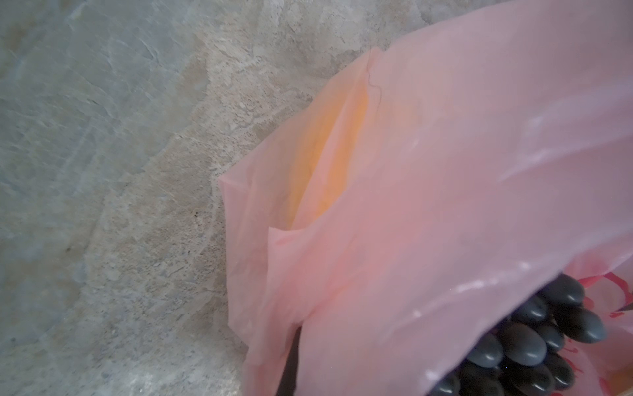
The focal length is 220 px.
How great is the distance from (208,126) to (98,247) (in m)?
0.078

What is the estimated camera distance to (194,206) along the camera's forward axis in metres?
0.120

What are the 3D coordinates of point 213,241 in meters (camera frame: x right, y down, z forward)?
(-0.052, 0.017, 0.122)

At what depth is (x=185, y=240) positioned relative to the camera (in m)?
0.118

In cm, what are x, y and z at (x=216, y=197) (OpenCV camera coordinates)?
(-5.1, -0.5, 12.4)

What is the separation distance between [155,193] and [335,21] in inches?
6.25

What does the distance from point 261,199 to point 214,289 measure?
52 mm

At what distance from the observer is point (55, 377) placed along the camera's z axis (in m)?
0.097

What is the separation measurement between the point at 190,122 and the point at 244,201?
50 mm

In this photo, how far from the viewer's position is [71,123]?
106 millimetres

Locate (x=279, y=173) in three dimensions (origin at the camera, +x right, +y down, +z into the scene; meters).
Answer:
(-0.017, -0.019, 0.133)

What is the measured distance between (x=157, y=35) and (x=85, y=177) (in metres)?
0.080

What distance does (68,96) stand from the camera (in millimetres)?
107

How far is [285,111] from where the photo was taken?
0.462 feet

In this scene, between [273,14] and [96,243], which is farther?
[273,14]

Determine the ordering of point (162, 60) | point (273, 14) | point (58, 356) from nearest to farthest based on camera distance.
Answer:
1. point (58, 356)
2. point (162, 60)
3. point (273, 14)

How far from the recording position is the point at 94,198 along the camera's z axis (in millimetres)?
107

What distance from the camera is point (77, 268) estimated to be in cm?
10.3

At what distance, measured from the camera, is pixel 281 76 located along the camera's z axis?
0.142 m

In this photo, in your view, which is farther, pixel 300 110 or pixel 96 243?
pixel 300 110

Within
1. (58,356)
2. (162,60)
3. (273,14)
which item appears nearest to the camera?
(58,356)

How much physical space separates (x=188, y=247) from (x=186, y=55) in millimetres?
101
